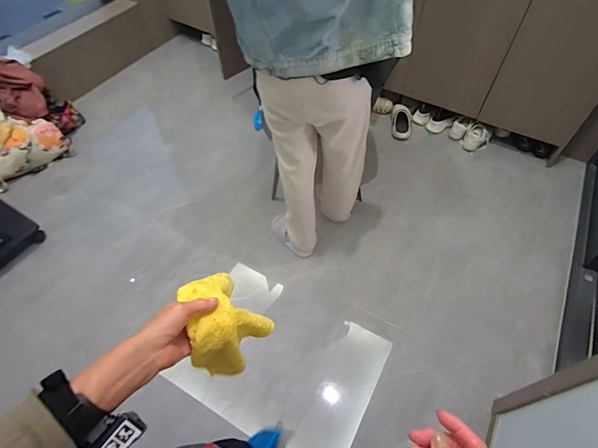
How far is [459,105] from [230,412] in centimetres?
198.2

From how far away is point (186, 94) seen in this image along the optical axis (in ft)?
8.347

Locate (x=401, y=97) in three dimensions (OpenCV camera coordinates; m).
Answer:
(0.667, -0.819, 2.339)

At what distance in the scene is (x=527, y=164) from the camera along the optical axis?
6.789 feet

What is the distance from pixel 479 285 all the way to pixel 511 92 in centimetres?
107.8

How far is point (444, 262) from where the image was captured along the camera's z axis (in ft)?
5.564

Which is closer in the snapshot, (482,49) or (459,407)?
(459,407)

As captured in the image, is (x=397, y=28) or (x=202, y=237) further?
(x=202, y=237)

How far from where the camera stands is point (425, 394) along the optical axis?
139.2 centimetres

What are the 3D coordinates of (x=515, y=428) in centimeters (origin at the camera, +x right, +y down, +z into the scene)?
(65.8, 62.4, 108.0)

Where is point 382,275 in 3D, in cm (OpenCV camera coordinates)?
(38.7, 23.5, 166.4)

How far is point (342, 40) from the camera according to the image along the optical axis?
915 millimetres

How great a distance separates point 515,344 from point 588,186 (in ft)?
3.730

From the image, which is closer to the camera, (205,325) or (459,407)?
(205,325)

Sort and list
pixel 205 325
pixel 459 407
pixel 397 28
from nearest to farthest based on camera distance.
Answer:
pixel 205 325 < pixel 397 28 < pixel 459 407

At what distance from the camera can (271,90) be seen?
1087 mm

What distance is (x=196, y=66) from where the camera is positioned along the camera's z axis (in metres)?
2.655

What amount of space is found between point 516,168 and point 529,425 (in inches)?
59.77

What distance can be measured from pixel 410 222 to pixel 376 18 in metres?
1.103

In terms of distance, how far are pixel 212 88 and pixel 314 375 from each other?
6.424 feet

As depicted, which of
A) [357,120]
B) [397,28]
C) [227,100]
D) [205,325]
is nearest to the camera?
[205,325]

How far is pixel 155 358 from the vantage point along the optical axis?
1.476ft

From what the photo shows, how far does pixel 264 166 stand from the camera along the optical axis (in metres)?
1.975
